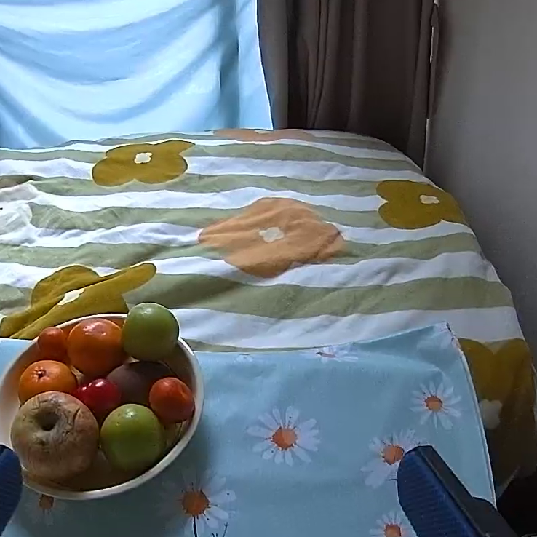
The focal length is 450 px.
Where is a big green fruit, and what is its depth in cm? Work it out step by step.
Location: (150, 330)
Opposite edges: (150, 303), (150, 360)
Apparent size = 360 - 303 = 57 px
Real size ~ 5.2 cm
Distance from the camera = focal length * real size / apparent size = 450 * 5.2 / 57 = 41.1 cm
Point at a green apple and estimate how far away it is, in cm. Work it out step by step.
Location: (130, 432)
Opposite edges: (113, 410), (150, 466)
Apparent size = sqrt((150 - 113)**2 + (466 - 410)**2) = 67 px
Real size ~ 5.2 cm
Distance from the camera = focal length * real size / apparent size = 450 * 5.2 / 67 = 34.9 cm
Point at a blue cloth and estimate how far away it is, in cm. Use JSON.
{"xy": [142, 48], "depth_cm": 132.9}
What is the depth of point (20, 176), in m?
1.126
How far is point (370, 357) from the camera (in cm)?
44.7
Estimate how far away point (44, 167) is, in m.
1.149
